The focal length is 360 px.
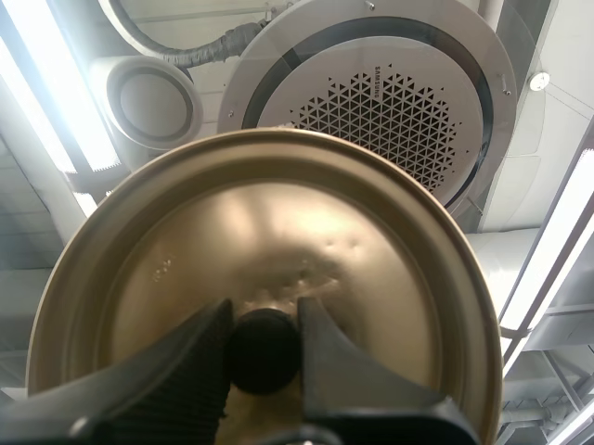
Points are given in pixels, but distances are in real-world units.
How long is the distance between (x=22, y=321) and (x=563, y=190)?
2.996m

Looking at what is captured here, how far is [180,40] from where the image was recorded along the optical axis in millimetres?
1692

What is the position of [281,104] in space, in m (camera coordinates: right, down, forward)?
(-0.064, -0.343, 1.054)

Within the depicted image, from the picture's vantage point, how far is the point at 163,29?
1.668m

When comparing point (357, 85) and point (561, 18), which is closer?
point (357, 85)

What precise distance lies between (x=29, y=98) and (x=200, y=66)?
0.503 meters

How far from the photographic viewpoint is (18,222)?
95.17 inches

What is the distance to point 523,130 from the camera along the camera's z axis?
118.5cm

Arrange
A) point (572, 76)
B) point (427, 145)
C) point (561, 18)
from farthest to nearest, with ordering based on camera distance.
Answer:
point (572, 76) > point (561, 18) > point (427, 145)

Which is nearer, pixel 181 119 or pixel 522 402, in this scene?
pixel 181 119

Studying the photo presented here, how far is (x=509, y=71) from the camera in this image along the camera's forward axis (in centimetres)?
102.4

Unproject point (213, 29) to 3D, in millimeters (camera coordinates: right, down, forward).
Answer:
(-420, -903, 1677)

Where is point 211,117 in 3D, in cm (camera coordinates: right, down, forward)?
(-31.5, -35.6, 122.5)

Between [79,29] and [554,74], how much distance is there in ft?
6.093

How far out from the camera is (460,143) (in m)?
1.136

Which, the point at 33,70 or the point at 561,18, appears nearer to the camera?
the point at 33,70

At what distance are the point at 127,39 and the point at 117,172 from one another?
0.439m

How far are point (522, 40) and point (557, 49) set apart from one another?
1.129 ft

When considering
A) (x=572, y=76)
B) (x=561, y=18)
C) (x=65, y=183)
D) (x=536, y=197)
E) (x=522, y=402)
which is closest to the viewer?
(x=65, y=183)

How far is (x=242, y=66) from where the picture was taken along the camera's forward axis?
1.010 m

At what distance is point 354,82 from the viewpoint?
3.316 ft

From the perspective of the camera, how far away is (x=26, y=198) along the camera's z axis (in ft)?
7.583

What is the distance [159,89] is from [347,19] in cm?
59.3
